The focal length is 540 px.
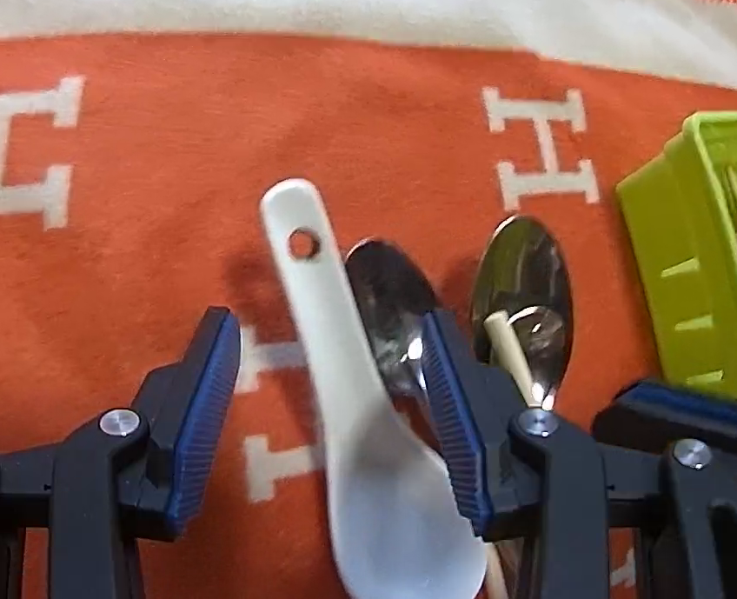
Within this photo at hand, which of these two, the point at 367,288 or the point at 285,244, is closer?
the point at 285,244

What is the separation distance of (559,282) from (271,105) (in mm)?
97

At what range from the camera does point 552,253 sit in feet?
0.47

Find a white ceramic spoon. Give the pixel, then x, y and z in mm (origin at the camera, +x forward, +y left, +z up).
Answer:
(390, 508), at (129, -6, -53)

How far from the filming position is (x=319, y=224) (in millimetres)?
111

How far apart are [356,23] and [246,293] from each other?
0.308ft

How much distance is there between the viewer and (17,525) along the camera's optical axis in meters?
0.07

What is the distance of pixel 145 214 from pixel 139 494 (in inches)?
3.03

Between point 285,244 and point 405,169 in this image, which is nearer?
point 285,244

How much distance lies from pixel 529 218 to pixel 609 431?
0.06 meters

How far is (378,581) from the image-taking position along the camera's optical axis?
12.5 cm

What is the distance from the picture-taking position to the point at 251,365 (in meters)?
0.13

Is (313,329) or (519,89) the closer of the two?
(313,329)

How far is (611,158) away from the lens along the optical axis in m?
0.19

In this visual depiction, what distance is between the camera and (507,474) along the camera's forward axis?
0.08 meters

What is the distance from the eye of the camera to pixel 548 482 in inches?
2.85

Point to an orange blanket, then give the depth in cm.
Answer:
(86,169), 12.0 cm

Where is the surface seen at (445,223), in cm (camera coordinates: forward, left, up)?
(15.7, -2.3, 2.2)

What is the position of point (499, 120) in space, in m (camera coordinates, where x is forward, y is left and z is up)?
(0.170, -0.045, 0.059)
